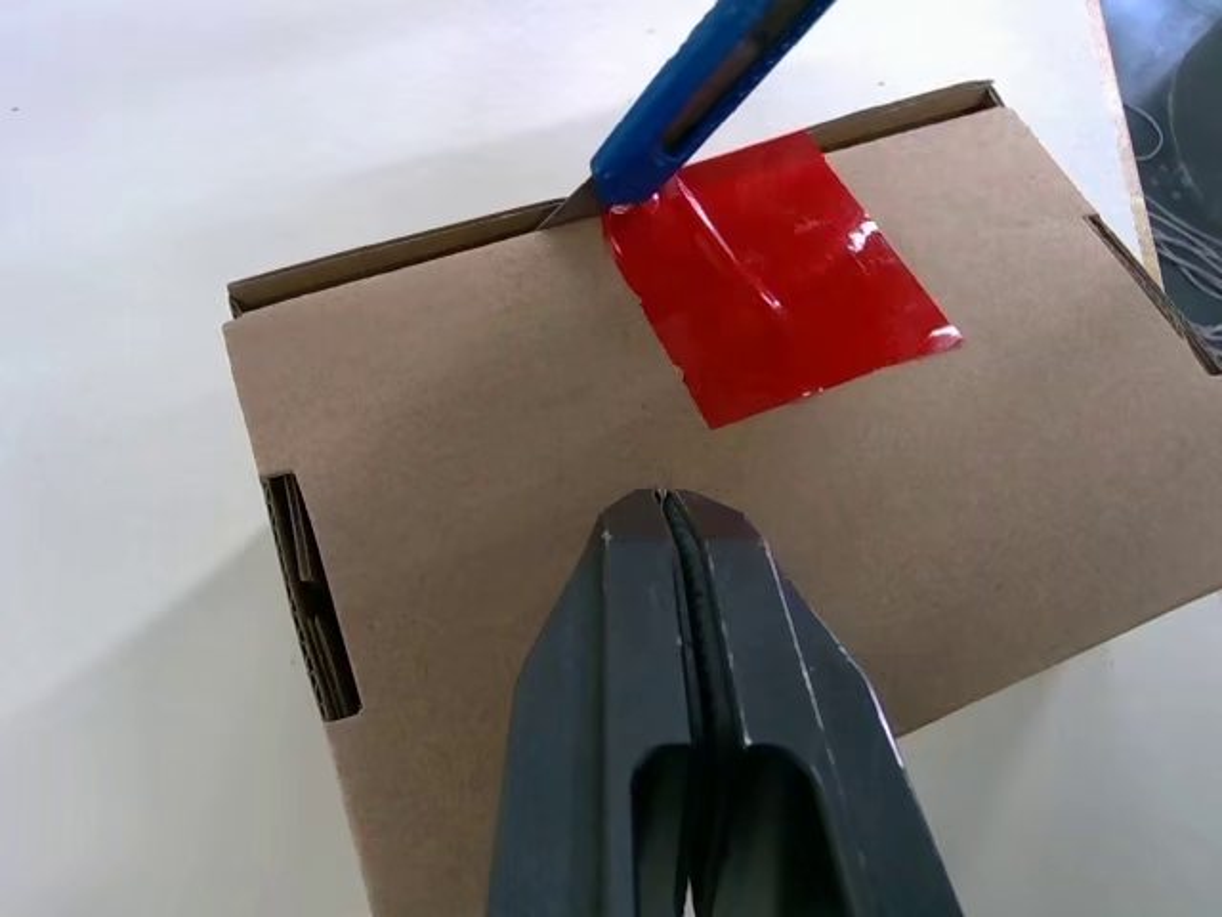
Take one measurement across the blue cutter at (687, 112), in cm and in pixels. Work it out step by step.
True size ≈ 1.1 cm
Edges: (653, 81), (709, 133)
Apparent size = √((709 − 653)² + (133 − 81)²) = 76 px
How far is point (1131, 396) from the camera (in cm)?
11.2
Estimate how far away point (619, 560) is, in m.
0.08
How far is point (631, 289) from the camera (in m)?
0.12
